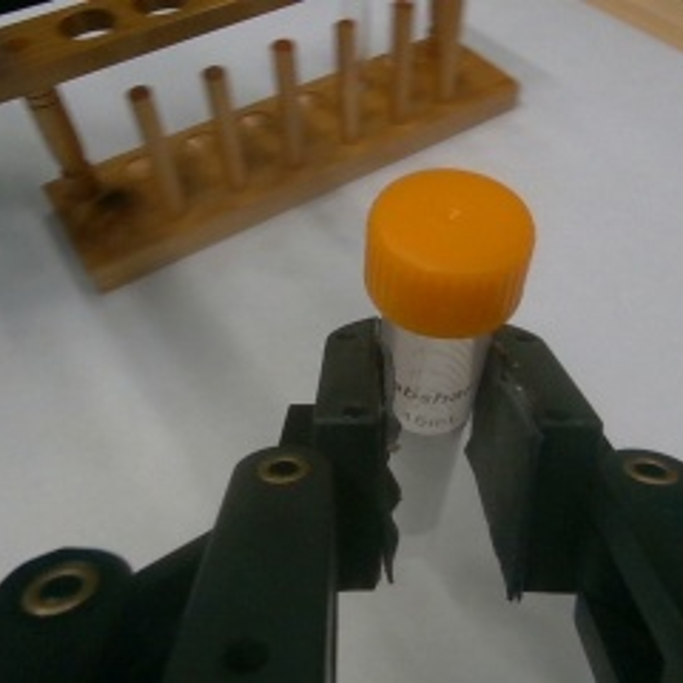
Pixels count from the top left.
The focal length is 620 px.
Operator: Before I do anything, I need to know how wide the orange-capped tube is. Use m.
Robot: 0.016
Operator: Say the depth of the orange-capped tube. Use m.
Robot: 0.063
